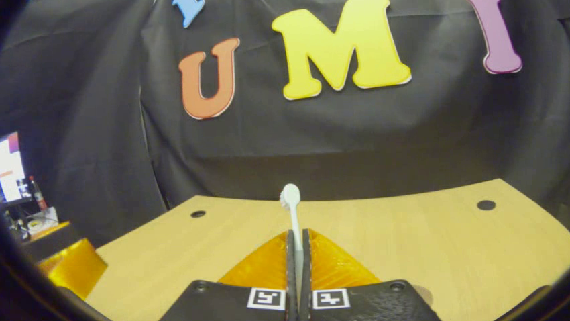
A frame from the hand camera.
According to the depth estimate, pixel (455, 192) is 45.9 cm from the camera.
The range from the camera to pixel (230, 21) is 62.7 cm.
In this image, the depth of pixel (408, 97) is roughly 45.5 cm.
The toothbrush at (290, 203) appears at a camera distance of 16.9 cm.
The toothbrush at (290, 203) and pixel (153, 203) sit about 102.2 cm from each other.
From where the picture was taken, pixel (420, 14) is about 34.6 cm away.
